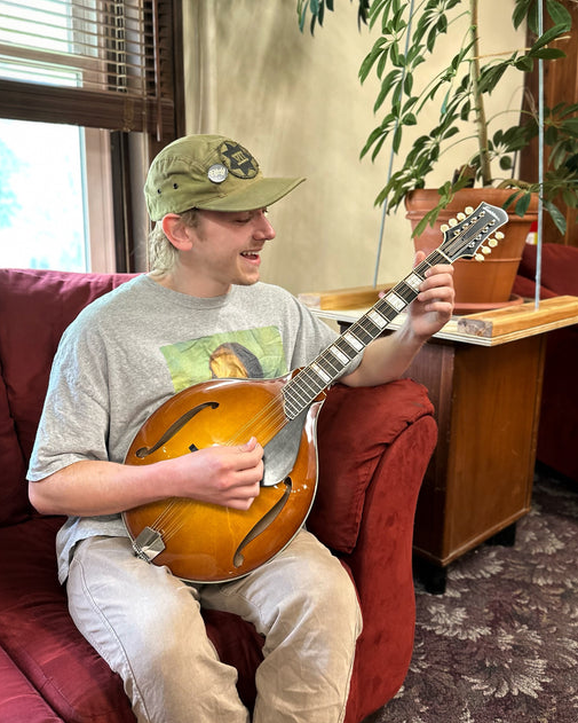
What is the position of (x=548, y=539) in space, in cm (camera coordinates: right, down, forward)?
(82, 56, 210)

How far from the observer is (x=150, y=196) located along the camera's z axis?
48.4 inches

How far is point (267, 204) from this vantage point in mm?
1143

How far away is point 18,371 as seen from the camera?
139cm

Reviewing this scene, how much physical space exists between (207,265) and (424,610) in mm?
1090

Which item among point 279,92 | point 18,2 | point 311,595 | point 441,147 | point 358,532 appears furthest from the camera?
point 441,147

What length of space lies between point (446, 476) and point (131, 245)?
43.6 inches

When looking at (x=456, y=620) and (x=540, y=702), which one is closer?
(x=540, y=702)

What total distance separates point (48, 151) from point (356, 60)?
3.65ft

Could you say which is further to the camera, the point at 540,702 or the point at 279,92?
the point at 279,92

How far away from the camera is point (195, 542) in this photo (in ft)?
3.45

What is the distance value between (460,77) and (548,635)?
2214 mm

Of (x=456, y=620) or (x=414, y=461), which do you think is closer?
(x=414, y=461)

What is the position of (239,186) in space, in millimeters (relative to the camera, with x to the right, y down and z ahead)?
(-88, -313, 1180)

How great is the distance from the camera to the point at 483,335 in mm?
1499

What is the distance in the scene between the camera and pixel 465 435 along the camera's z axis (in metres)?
1.73

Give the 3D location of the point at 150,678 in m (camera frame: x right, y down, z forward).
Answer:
(-0.19, 0.43, 0.90)

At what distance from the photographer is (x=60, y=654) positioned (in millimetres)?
975

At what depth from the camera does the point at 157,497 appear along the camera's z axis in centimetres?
103

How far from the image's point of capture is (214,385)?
1161mm

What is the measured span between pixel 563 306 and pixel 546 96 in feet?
6.34

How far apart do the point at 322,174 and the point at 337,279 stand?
38 centimetres

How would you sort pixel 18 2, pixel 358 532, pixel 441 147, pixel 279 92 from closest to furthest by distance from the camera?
pixel 358 532 → pixel 18 2 → pixel 279 92 → pixel 441 147
